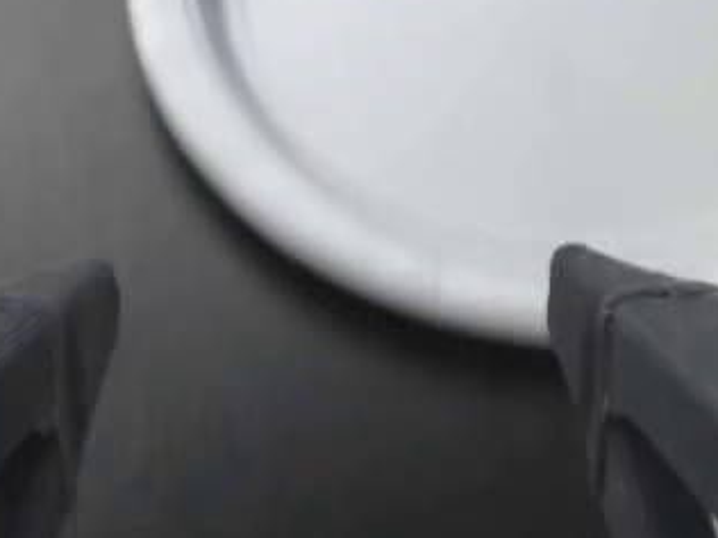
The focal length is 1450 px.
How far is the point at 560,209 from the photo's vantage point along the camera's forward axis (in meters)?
0.327

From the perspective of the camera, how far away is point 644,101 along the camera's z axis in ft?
1.117

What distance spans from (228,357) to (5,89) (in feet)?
0.308

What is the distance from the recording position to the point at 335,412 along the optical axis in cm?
32.0

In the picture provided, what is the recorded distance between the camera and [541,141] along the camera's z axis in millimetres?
335

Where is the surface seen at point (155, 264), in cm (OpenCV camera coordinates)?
(-4.7, -0.1, 33.6)

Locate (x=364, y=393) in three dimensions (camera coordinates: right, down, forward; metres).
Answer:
(0.001, 0.028, 0.322)

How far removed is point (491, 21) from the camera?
0.351 meters

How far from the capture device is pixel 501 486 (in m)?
0.313

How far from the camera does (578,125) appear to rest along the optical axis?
33.7cm

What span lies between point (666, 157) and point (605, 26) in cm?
3.9

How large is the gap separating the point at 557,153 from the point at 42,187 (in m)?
0.122

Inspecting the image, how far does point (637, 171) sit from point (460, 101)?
44mm

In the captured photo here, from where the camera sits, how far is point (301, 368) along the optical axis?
32.4cm

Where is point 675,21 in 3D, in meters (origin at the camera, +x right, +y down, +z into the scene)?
(0.077, -0.060, 0.351)

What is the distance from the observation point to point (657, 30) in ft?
1.146

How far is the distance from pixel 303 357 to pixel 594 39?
0.105 metres

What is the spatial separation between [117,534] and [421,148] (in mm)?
110
